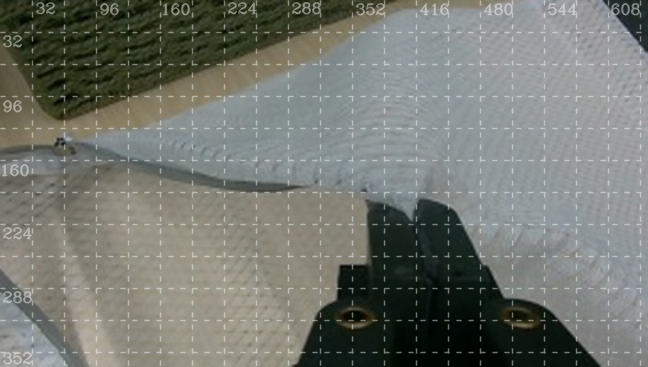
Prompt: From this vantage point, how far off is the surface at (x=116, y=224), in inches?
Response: 10 inches from the camera.

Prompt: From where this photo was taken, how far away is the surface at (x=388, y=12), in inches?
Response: Somewhere near 14 inches.

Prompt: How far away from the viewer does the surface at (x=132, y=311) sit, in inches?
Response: The depth is 10 inches.

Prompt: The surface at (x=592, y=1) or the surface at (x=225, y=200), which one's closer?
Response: It looks like the surface at (x=225, y=200) is nearer.

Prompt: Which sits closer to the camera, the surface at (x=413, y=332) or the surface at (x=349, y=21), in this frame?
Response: That would be the surface at (x=413, y=332).

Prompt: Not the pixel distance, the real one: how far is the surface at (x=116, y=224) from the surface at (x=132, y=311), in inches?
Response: Approximately 2 inches.

